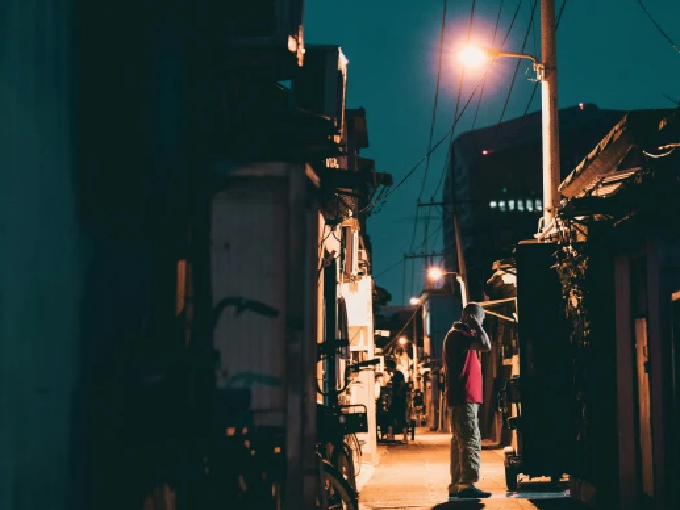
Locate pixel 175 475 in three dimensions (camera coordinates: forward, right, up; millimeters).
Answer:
(6825, -1006, -1348)

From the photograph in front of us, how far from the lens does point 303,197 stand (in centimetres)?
832

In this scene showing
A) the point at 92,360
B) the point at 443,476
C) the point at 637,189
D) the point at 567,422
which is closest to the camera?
the point at 92,360

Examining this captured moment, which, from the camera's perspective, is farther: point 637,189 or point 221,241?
point 637,189

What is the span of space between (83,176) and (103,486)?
1.85 metres

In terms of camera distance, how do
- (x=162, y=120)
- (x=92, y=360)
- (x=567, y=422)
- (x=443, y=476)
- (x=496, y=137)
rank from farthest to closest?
(x=496, y=137) > (x=443, y=476) > (x=567, y=422) > (x=162, y=120) > (x=92, y=360)

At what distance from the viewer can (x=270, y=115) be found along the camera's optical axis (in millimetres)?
11613

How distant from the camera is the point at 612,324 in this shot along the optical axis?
1354 cm

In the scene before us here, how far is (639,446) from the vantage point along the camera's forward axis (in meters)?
13.2

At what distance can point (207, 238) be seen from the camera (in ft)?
22.9

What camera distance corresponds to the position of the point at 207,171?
716cm

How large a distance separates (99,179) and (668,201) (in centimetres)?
699

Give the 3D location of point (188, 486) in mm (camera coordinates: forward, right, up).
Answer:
(6954, -943, -1447)

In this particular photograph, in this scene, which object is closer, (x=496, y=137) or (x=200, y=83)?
(x=200, y=83)

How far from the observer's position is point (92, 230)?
6718mm

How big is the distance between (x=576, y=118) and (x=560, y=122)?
77 centimetres

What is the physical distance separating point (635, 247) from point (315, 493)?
609cm

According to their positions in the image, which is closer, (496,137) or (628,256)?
(628,256)

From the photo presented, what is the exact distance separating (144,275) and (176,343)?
0.60 metres

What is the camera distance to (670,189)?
39.2ft

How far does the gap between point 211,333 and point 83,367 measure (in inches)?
34.2

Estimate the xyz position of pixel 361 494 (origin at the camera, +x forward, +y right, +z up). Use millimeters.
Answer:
(16692, 314, -3575)

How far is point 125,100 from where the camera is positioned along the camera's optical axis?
24.1 ft
